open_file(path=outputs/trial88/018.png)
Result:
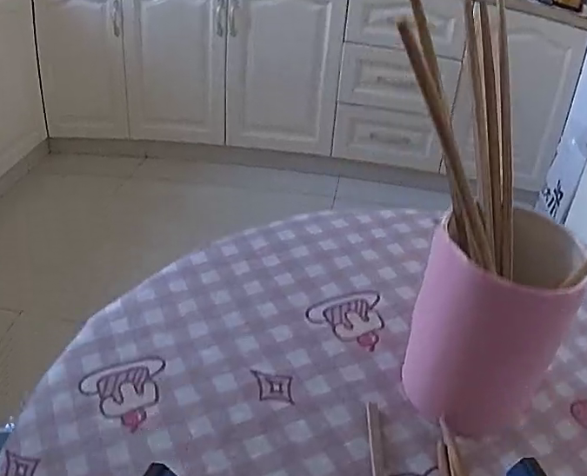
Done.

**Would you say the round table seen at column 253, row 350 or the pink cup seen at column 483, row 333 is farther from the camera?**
round table

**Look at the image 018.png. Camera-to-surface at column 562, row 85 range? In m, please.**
1.66

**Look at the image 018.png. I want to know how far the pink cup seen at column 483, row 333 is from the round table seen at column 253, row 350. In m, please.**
0.15

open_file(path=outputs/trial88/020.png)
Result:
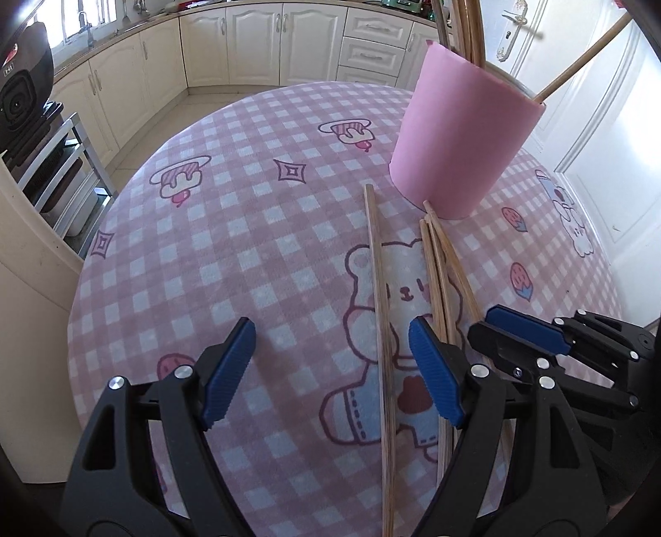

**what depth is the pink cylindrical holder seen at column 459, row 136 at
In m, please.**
0.12

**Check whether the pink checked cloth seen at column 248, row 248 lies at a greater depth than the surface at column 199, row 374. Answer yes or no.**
Yes.

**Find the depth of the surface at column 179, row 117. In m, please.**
1.36

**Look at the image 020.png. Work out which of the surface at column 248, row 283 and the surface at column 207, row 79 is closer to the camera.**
surface at column 248, row 283

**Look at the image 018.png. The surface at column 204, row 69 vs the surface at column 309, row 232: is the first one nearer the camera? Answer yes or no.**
No.

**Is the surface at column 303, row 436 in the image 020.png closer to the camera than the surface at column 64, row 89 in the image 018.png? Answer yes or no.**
Yes.

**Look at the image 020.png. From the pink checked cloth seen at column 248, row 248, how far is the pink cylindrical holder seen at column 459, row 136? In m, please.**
0.14

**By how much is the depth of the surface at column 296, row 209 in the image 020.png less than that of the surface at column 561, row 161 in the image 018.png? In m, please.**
1.13

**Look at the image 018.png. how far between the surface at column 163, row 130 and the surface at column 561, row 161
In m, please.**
1.45

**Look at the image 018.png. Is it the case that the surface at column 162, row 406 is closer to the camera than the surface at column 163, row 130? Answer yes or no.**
Yes.

